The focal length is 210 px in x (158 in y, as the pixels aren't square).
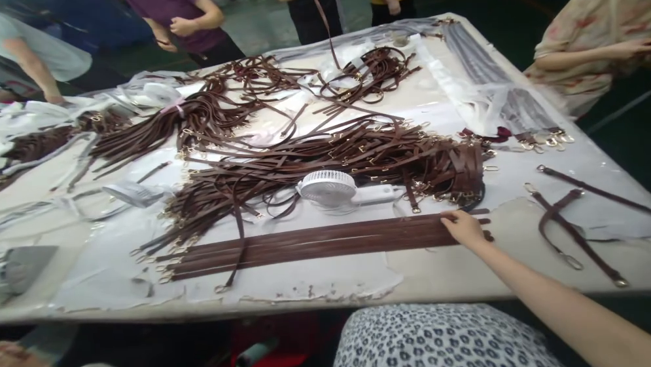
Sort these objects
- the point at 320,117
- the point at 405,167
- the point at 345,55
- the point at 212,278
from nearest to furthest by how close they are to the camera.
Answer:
the point at 405,167
the point at 212,278
the point at 320,117
the point at 345,55

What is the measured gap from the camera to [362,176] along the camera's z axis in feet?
2.324

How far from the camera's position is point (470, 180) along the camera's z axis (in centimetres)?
59.3

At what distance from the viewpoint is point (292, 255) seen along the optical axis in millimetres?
713

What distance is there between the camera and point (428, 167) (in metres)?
0.644

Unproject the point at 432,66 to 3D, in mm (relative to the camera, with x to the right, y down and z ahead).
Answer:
(555, -800, 943)

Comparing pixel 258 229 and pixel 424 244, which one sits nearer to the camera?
pixel 424 244

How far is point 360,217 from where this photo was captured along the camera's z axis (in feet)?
2.291

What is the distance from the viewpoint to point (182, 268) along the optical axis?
32.31 inches

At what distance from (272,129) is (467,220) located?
963 mm

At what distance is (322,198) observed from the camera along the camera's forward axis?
0.664 m

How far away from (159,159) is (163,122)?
302 mm

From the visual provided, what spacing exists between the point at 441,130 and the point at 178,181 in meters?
1.238

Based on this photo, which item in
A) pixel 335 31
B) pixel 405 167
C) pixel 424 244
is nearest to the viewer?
pixel 424 244

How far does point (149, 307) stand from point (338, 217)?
72.9cm

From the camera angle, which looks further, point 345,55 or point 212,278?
point 345,55

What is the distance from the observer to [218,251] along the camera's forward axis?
80.6 centimetres

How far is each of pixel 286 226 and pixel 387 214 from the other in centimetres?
36.2

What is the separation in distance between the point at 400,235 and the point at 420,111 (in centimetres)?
69.9

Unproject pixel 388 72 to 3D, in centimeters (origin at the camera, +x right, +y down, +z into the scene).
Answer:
(33.2, -77.3, 98.5)

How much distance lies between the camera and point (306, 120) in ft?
3.339

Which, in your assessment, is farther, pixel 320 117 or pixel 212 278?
pixel 320 117

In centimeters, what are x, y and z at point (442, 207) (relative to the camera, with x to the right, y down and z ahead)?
(37.6, 10.1, 62.8)
